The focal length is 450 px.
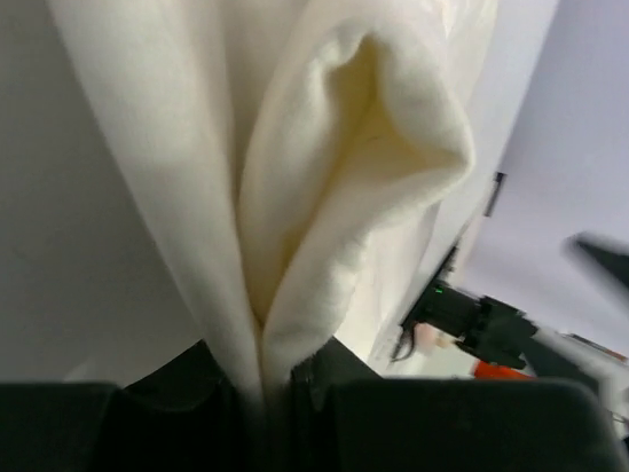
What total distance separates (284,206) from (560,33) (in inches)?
28.23

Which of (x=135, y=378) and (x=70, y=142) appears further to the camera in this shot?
(x=135, y=378)

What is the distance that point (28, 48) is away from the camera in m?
0.077

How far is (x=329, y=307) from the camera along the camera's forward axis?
87mm

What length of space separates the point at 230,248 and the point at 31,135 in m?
0.043

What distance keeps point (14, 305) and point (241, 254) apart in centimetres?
5.1

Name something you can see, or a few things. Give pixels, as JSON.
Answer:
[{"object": "cream cloth", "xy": [346, 143]}]

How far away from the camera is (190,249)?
0.292 feet

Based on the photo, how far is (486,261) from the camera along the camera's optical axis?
94.3 cm

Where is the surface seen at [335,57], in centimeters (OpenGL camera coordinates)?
(0.4, 3.5, -9.0)

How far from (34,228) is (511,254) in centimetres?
92.9

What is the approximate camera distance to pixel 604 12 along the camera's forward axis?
2.022 feet

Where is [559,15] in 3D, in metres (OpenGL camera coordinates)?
(0.340, 0.306, -0.642)

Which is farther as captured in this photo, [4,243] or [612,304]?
[612,304]

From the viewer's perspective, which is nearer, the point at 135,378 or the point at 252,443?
the point at 252,443

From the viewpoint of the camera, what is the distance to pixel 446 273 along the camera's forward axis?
69.7cm

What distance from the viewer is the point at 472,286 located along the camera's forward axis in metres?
0.999

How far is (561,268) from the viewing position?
86.2cm
